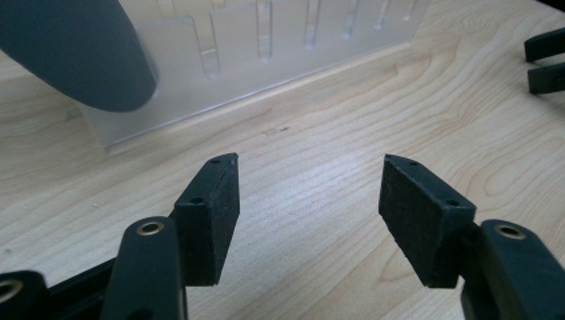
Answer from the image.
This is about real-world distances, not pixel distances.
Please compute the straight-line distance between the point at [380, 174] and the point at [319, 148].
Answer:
0.042m
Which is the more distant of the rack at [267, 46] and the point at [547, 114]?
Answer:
the point at [547, 114]
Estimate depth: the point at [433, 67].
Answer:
0.269m
